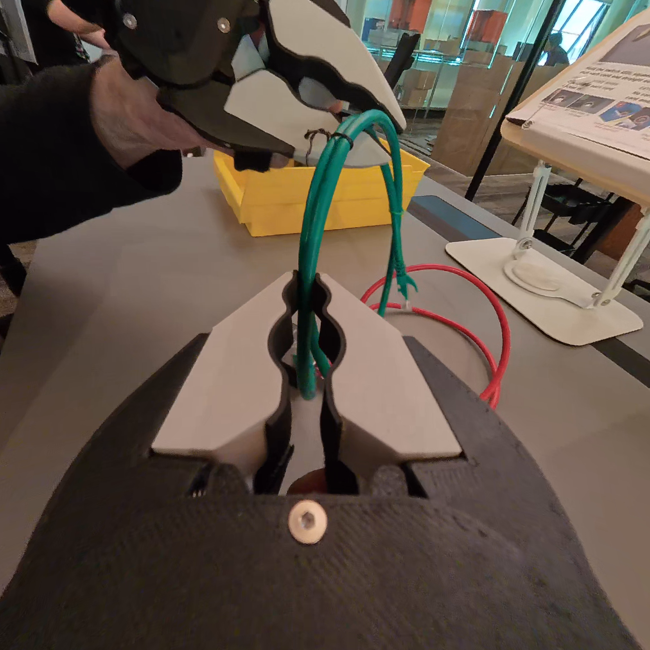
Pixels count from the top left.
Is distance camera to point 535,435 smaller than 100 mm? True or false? false
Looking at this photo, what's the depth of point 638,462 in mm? 284 mm, roughly.
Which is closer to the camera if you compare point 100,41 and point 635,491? Should be point 635,491.
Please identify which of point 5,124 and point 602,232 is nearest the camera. Point 5,124 is nearer the lens.
